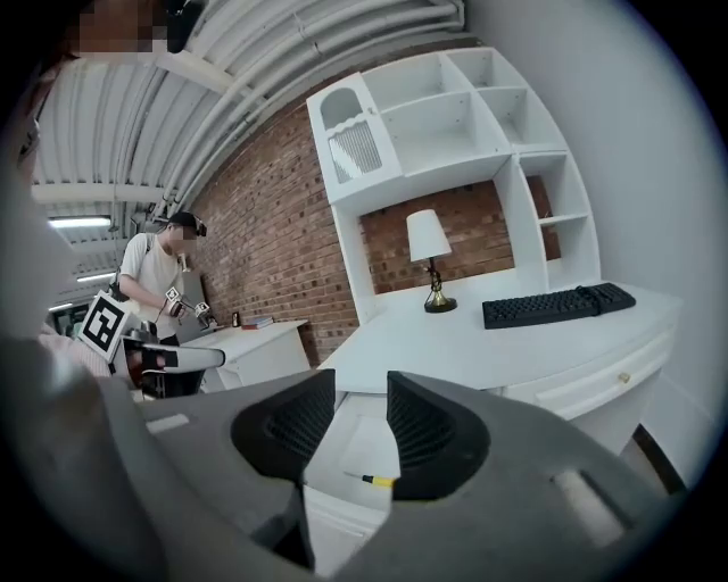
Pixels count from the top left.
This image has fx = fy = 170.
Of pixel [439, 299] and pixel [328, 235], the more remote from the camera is pixel [328, 235].
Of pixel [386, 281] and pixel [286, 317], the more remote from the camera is pixel [286, 317].
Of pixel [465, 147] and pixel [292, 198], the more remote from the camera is pixel [292, 198].
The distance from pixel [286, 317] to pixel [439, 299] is 1102 mm.
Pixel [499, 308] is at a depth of 394 mm.
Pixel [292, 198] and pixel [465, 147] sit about 1067 mm from each other.
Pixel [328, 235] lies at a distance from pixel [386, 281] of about 447 mm.
